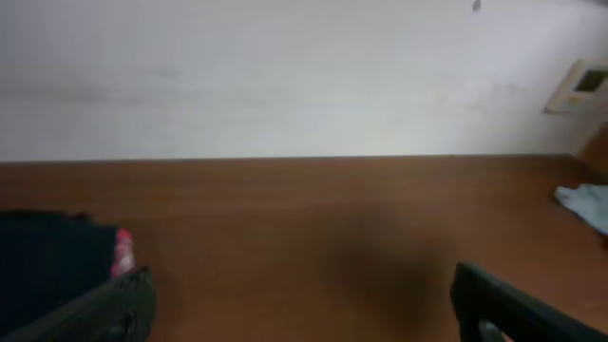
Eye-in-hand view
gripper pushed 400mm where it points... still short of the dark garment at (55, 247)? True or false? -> false
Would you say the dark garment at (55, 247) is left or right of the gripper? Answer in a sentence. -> To center on the dark garment at (55, 247), the arm must translate left.
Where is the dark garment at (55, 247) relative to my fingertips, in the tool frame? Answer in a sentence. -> The hand-frame displacement from the fingertips to the dark garment at (55, 247) is 260mm to the left, 139mm down and 180mm forward.
